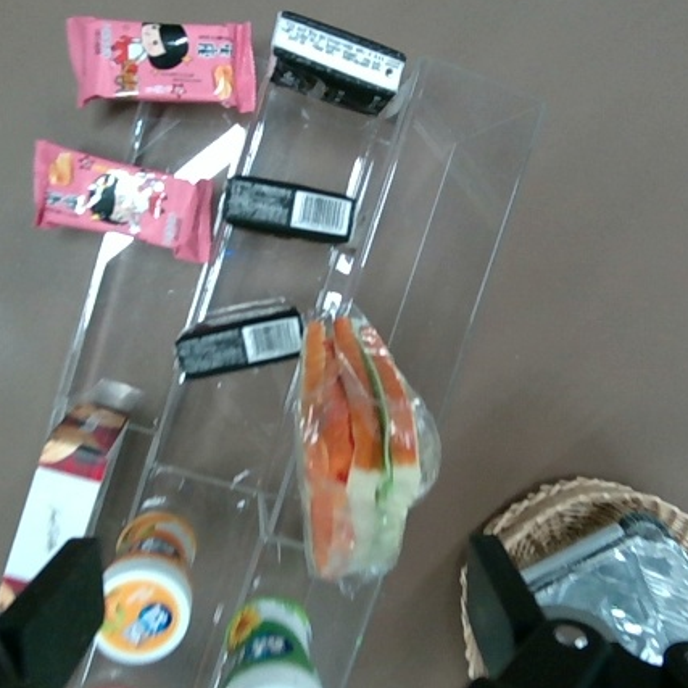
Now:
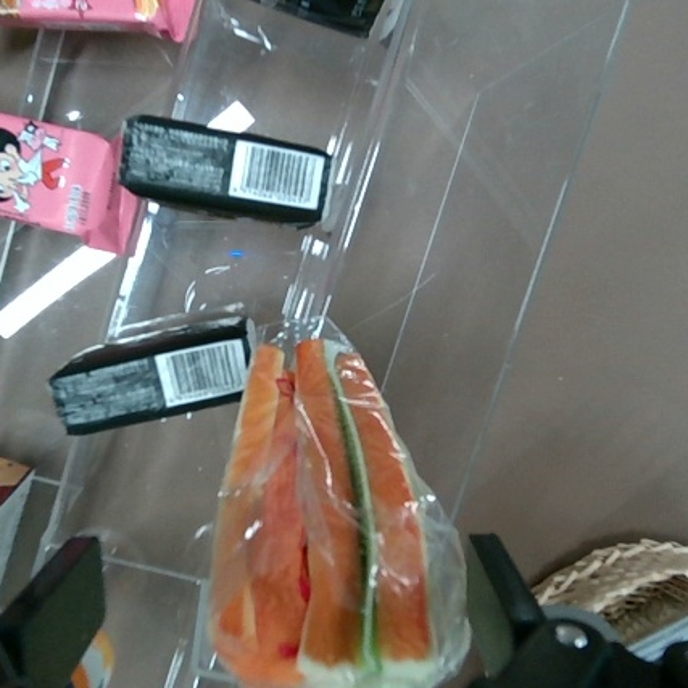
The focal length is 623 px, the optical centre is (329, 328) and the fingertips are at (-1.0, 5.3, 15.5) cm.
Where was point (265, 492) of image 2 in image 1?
[323, 398]
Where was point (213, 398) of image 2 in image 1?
[278, 356]
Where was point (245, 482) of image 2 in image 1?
[312, 394]
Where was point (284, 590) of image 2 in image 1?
[341, 441]
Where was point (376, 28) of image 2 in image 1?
[383, 111]
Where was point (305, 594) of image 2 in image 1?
[353, 442]
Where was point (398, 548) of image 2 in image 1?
[401, 421]
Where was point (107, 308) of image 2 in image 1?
[188, 301]
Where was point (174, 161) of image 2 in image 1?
[257, 205]
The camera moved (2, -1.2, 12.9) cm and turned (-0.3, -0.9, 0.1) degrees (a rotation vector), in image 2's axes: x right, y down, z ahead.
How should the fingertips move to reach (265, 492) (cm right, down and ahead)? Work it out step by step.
Match in image 1: (323, 398)
Lens distortion: small
Without the rotation = (323, 398) rotated by (0.3, 0.9, -0.1) degrees = (333, 395)
Shift in y = 395 - 492 = -97 px
Pixels from centre = 395 - 328 = 67 px
Depth = (focal length × move down - pixels from centre × move ahead) / shift = (623 × (-1.2) - 67 × 12.9) / (-97) = (-747.6 - 864.3) / (-97) = -1611.9 / (-97) = 16.6 cm
Right of the camera = (x - centre x) × depth / focal length = (265 - 329) × 16.6 / 623 = -1.7 cm
Down from the camera = (y - centre y) × depth / focal length = (492 - 328) × 16.6 / 623 = 4.4 cm
Offset = (right, down, depth) - fingertips = (-1.7, 4.4, 16.6) - (-1.0, 5.3, 15.5) = (-0.7, -0.9, 1.1) cm
Would the fingertips close on that exact spot? maybe
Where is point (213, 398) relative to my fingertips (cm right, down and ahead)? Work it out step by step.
Match in image 1: (278, 356)
Lens distortion: small
Without the rotation = (278, 356) rotated by (0.3, 0.9, -0.1) degrees = (288, 353)
Shift in x = 288 - 213 = 75 px
Pixels from centre = 288 - 329 = -41 px
Depth = (focal length × move right - pixels from centre × move ahead) / shift = (623 × 2 - (-41) × 12.9) / 75 = (1246 - (-528.9)) / 75 = 1774.9 / 75 = 23.7 cm
Right of the camera = (x - centre x) × depth / focal length = (213 - 329) × 23.7 / 623 = -4.4 cm
Down from the camera = (y - centre y) × depth / focal length = (398 - 328) × 23.7 / 623 = 2.7 cm
Offset = (right, down, depth) - fingertips = (-4.4, 2.7, 23.7) - (-1.0, 5.3, 15.5) = (-3.4, -2.6, 8.2) cm
Would the fingertips close on that exact spot? no
